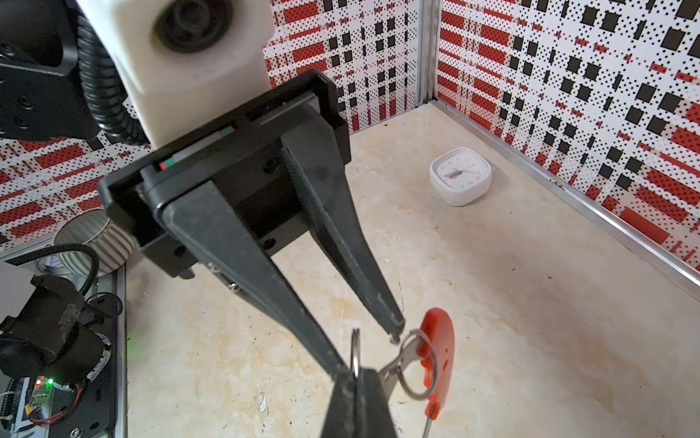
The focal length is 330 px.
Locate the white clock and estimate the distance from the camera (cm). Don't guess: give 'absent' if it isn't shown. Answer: 459,175, 57 cm
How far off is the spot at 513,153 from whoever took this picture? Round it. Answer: The z-distance from the camera to the spot at 513,153 is 66 cm.
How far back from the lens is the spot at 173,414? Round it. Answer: The distance between the lens and the spot at 173,414 is 41 cm.
